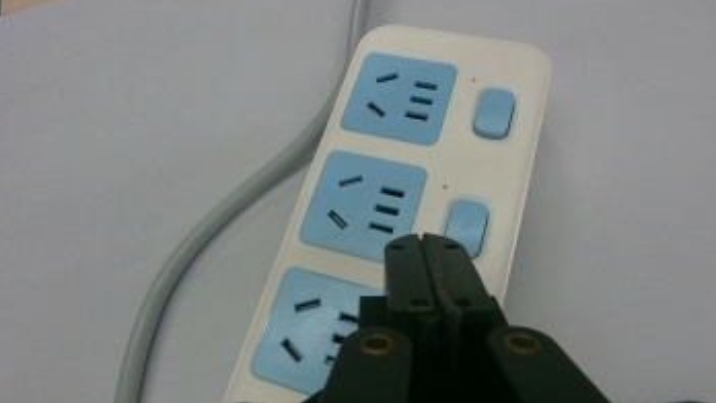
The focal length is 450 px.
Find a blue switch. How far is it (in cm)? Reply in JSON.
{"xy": [494, 110], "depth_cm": 14.7}
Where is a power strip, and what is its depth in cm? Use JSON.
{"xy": [422, 163], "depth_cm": 14.5}
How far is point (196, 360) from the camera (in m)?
0.162
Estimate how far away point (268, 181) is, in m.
0.180
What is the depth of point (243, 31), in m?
0.214
